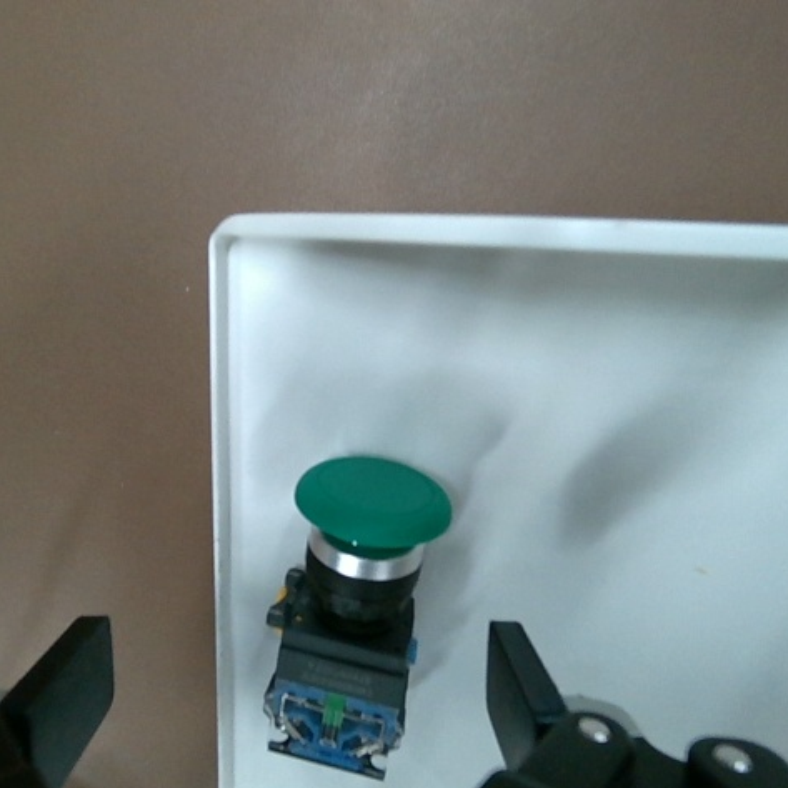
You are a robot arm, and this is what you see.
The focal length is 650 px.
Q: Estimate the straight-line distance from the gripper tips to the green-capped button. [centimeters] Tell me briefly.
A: 4.6 cm.
